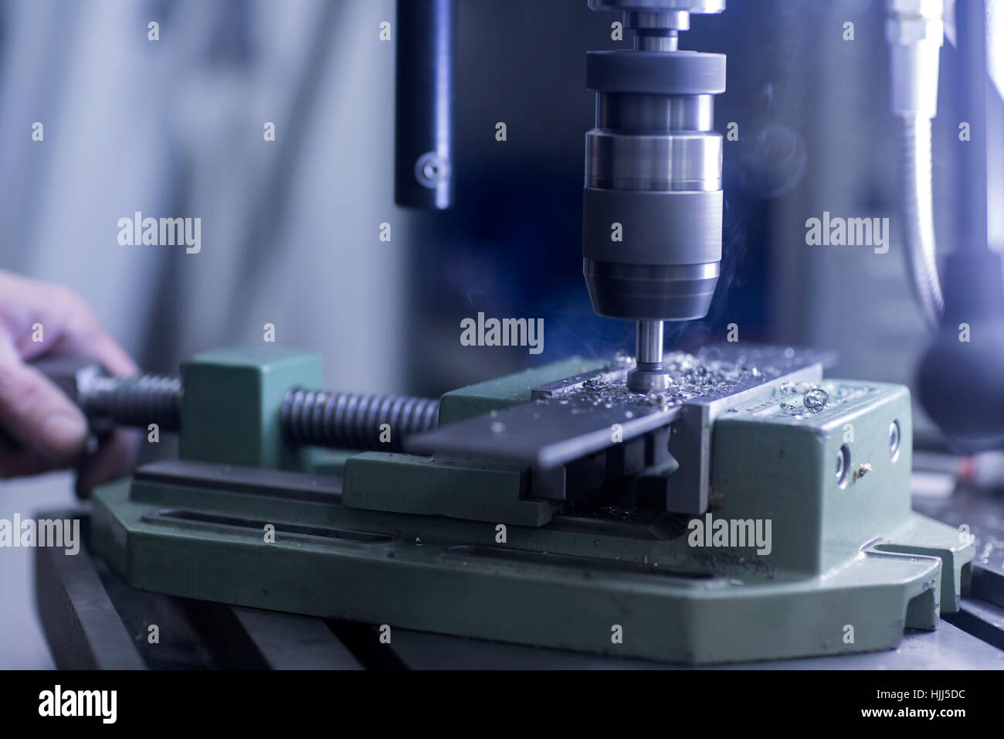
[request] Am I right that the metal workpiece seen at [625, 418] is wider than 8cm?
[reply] no
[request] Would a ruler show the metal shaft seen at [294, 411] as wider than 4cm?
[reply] no
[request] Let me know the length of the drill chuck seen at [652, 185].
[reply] 9.7cm
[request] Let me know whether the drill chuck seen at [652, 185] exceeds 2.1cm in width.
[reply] yes
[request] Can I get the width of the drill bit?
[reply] 0.9cm
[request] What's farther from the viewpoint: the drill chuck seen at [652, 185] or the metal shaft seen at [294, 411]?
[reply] the metal shaft
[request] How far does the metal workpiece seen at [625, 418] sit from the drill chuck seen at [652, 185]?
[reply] 8.8cm
